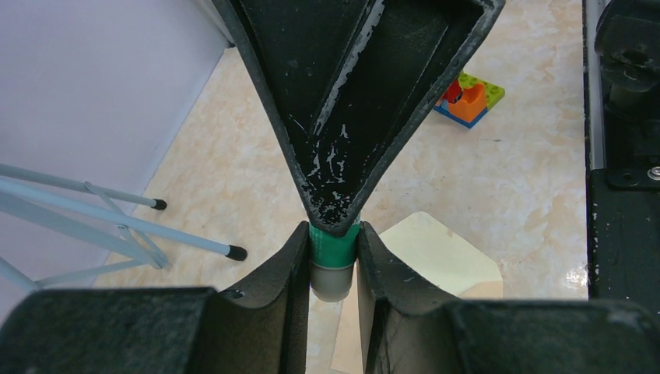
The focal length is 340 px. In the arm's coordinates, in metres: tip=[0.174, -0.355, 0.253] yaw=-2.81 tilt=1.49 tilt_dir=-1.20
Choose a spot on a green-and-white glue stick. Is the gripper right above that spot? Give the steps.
Green-and-white glue stick: pixel (333, 249)
Spot straight below the gripper: (439, 332)
Gap right in the picture ~ 0.008 m (as if seen from straight overhead; perspective puts the point's pixel left of the landing spot)
Gap up in the picture ~ -0.017 m (as if seen from straight overhead; perspective puts the point's pixel above the landing spot)
Picture right, in the arm's axes = (cos(yaw), sin(yaw)) = (cos(-2.81), sin(-2.81)) = (-0.946, -0.326)
Picture up, in the arm's axes = (-sin(yaw), cos(yaw)) = (0.326, -0.946)
Move = gap right * picture right + gap up * picture up = 0.008 * (-0.946, -0.326) + (-0.017) * (0.326, -0.946) = (-0.013, 0.013) m
Goal = tip + move = (0.174, -0.355) + (-0.013, 0.013) = (0.161, -0.342) m
Distance to move = sqrt((-0.013)**2 + 0.013**2) = 0.018 m
Lined up (within 0.02 m)? 0.018 < 0.02, so yes
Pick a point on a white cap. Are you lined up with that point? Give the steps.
White cap: pixel (331, 280)
Spot straight below the gripper: (439, 332)
Gap right in the picture ~ 0.002 m
Gap up in the picture ~ -0.025 m (as if seen from straight overhead; perspective puts the point's pixel above the landing spot)
Picture right, in the arm's axes = (cos(yaw), sin(yaw)) = (cos(-2.81), sin(-2.81)) = (-0.946, -0.326)
Picture up, in the arm's axes = (-sin(yaw), cos(yaw)) = (0.326, -0.946)
Move = gap right * picture right + gap up * picture up = 0.002 * (-0.946, -0.326) + (-0.025) * (0.326, -0.946) = (-0.010, 0.023) m
Goal = tip + move = (0.174, -0.355) + (-0.010, 0.023) = (0.164, -0.332) m
Distance to move = sqrt((-0.010)**2 + 0.023**2) = 0.025 m
Lined up (within 0.02 m)? 0.025 >= 0.02, so no
